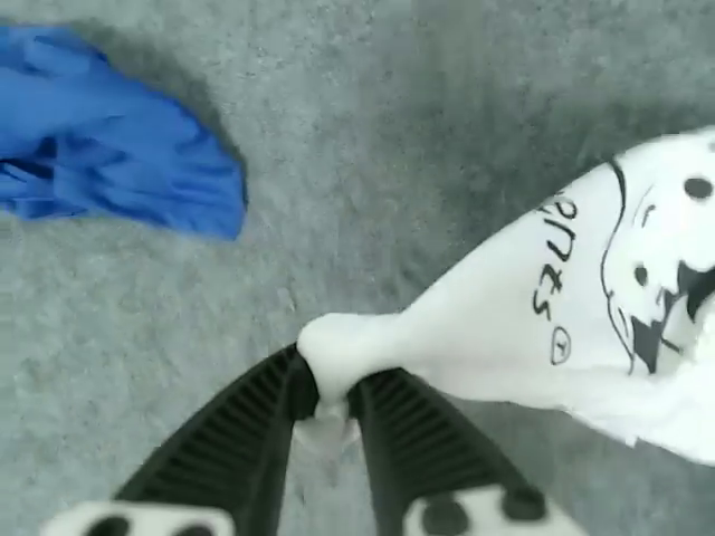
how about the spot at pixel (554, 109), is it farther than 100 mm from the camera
yes

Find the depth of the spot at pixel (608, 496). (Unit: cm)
27.3 cm

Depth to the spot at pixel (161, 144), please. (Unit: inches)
10.2 in

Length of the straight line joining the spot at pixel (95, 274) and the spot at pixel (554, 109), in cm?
27.1 cm

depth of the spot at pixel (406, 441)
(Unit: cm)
9.5 cm

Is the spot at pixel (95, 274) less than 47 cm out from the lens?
yes

